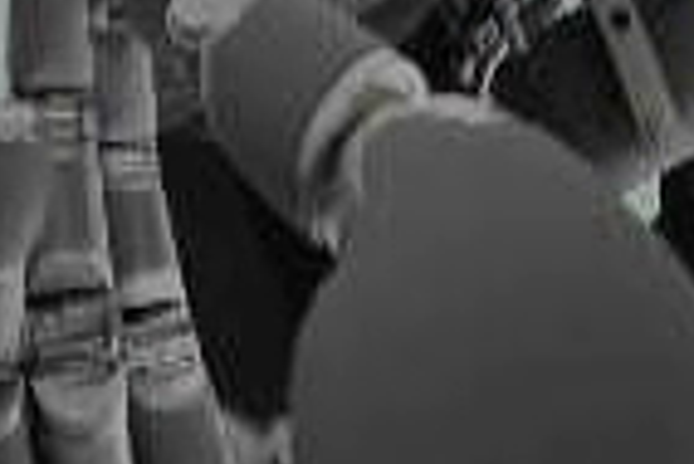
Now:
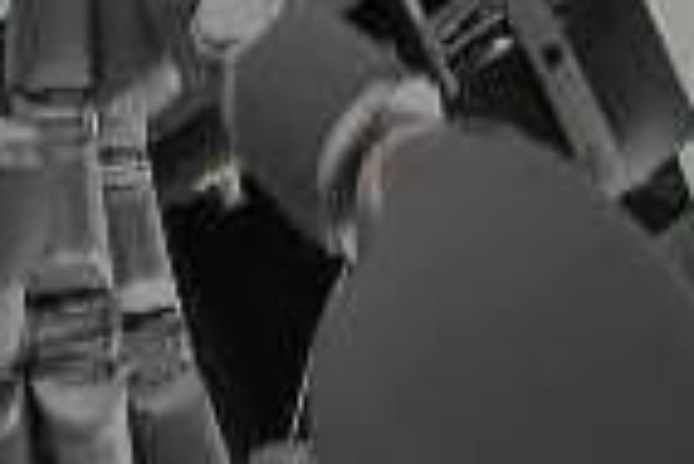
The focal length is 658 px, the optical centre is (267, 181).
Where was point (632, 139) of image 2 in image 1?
[693, 109]
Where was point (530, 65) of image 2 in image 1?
[597, 25]
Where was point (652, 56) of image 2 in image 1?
out of view
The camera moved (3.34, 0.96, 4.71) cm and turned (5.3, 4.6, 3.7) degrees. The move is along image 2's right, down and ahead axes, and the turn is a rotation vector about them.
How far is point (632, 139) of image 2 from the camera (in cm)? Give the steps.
Same point in image 1: (693, 109)
Lens distortion: too large to triangulate
Depth by eye ≈ 115.4 cm
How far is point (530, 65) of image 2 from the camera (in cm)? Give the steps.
Same point in image 1: (597, 25)
Lens distortion: too large to triangulate
Depth by eye ≈ 111.8 cm
